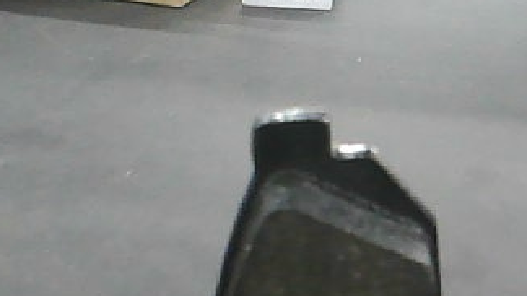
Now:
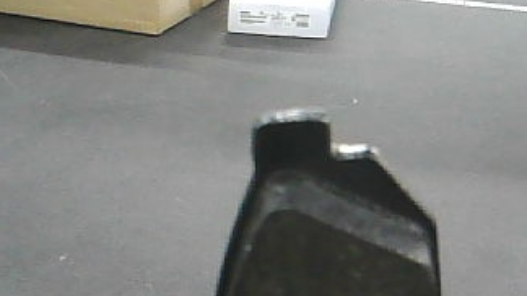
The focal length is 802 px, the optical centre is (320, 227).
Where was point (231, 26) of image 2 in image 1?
[246, 0]
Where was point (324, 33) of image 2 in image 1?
[328, 5]
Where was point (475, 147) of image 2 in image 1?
[465, 95]
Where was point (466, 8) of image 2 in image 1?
out of view
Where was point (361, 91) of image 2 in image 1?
[365, 52]
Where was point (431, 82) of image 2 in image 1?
[426, 45]
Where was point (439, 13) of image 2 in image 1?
out of view
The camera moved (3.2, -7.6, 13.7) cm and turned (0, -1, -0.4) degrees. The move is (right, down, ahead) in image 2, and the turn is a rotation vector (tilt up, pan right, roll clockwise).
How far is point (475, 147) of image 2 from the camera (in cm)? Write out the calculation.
Match in image 1: (465, 95)
Lens distortion: small
Corrected for the turn = (465, 95) rotated by (0, 1, 0.4) degrees = (480, 96)
Parallax in y = 96 - 147 = -51 px
Pixels from centre = 96 - 227 = -131 px
Depth = (focal length * move down - pixels from centre * move ahead) / parallax = (802 * (-7.6) - (-131) * 13.7) / (-51) = (-6095.2 - (-1794.7)) / (-51) = -4300.5 / (-51) = 84.3 cm
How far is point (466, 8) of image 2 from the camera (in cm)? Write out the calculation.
Match in image 1: out of view, so can't triangulate
Depth by eye ≈ 128.4 cm
